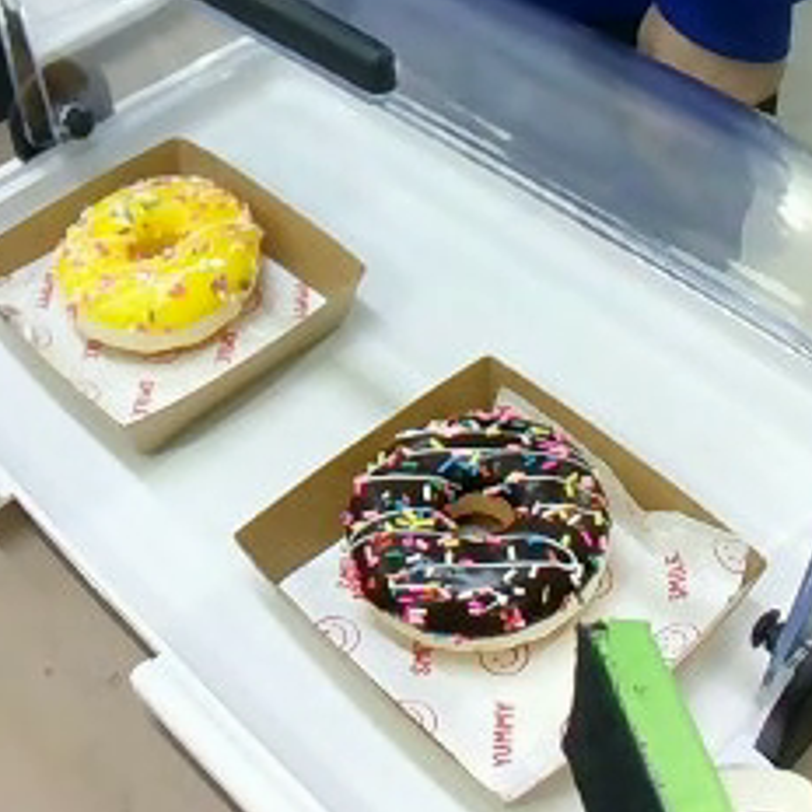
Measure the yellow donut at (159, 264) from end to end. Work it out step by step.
Actual span ~ 8.7 cm
Endpoints: (72, 310), (250, 221)
Apparent span = sqrt((250 - 72)**2 + (310 - 221)**2) = 199 px
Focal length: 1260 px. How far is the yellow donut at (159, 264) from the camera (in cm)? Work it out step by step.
Distance from the camera = focal length * actual span / apparent span = 1260 * 8.7 / 199 = 55.1 cm
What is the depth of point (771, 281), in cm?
30.9
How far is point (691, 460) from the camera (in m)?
0.483
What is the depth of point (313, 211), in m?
0.614
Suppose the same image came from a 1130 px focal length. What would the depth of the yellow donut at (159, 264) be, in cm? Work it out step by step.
Distance from the camera = focal length * actual span / apparent span = 1130 * 8.7 / 199 = 49.4 cm
